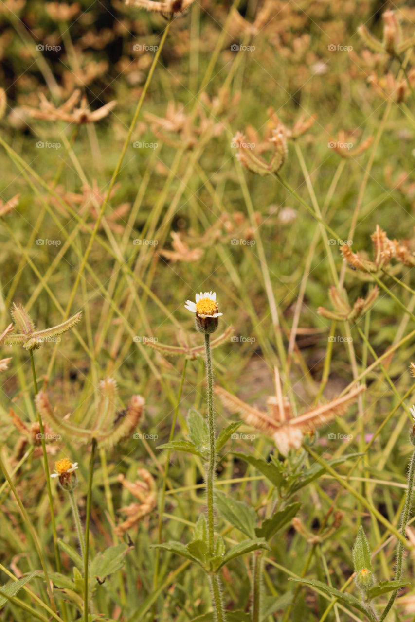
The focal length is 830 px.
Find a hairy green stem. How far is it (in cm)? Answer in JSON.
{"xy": [212, 446], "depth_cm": 28.9}
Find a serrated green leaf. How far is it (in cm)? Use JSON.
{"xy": [333, 593], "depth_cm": 27.6}
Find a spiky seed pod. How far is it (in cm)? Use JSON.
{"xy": [284, 417], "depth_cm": 24.3}
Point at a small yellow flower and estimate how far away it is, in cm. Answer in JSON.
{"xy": [205, 311], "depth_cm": 29.1}
